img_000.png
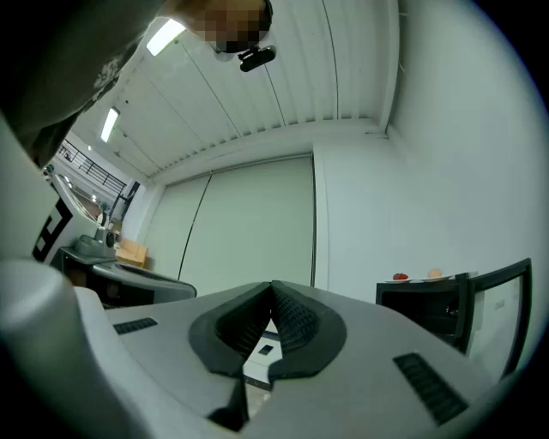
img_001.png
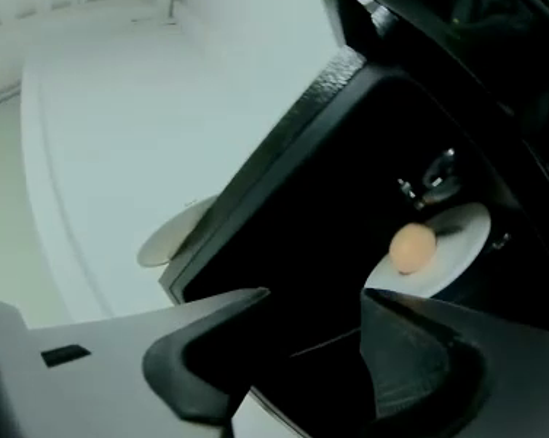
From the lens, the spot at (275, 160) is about 0.15 metres away.
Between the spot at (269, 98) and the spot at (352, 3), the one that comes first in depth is the spot at (352, 3).
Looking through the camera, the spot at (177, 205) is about 0.73 metres away.
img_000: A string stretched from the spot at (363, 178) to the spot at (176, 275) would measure 2.51 metres.
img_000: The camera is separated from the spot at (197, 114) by 1.39 metres.
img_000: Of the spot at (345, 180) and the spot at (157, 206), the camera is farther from the spot at (157, 206).
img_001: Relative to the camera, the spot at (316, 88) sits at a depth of 0.12 metres.
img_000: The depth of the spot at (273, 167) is 1.68 metres.
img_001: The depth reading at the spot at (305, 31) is 0.67 metres.
